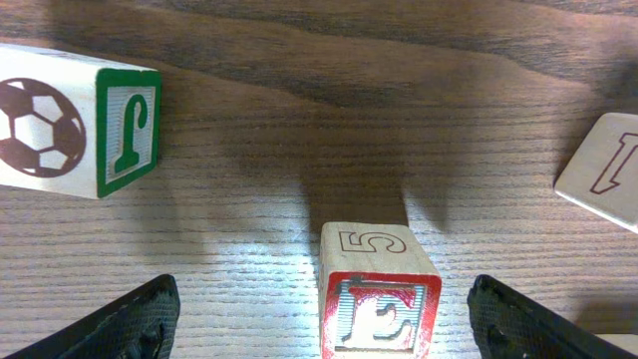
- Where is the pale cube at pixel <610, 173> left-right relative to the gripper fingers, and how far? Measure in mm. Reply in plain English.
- Just about 84 mm to the right.
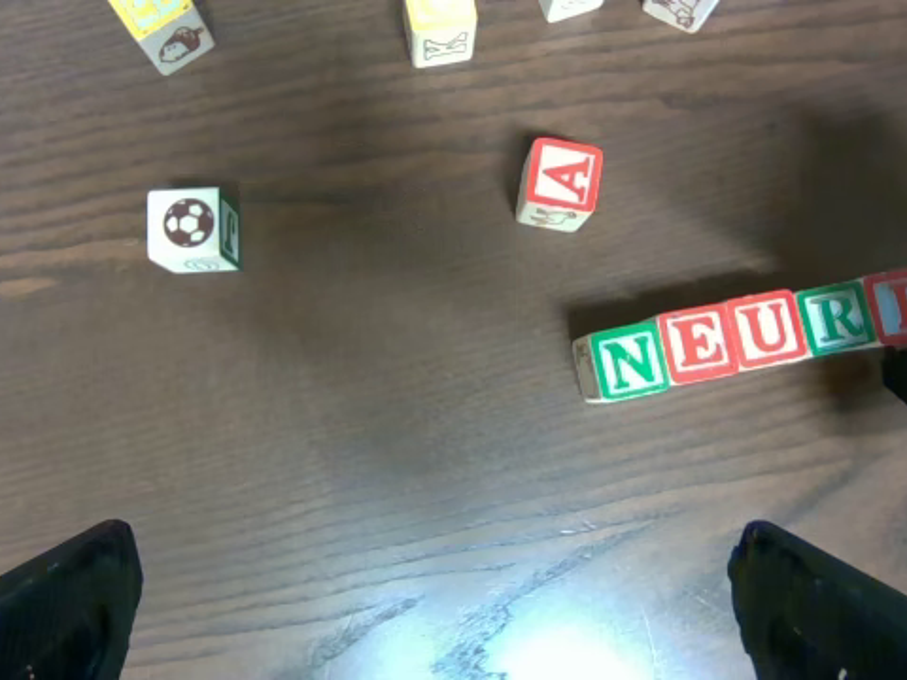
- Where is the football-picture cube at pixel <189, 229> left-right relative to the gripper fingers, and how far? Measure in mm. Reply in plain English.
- Just about 99 mm to the left.
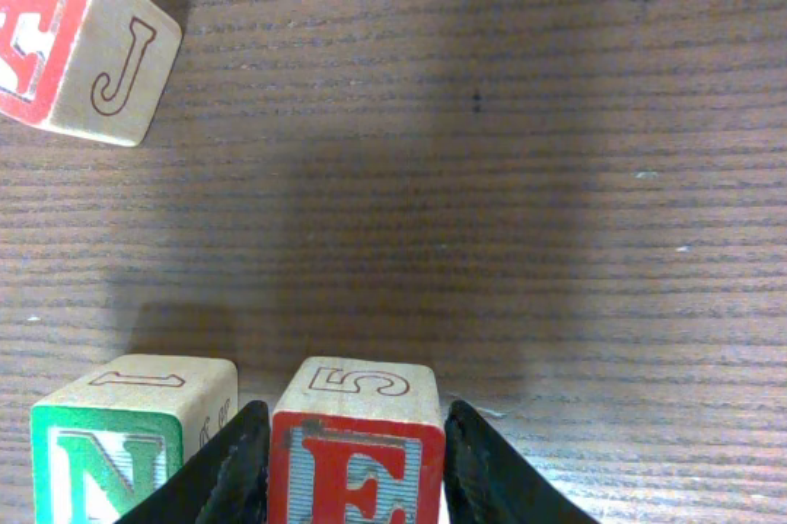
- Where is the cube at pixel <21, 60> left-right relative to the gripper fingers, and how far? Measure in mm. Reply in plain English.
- Just about 54 mm to the left.
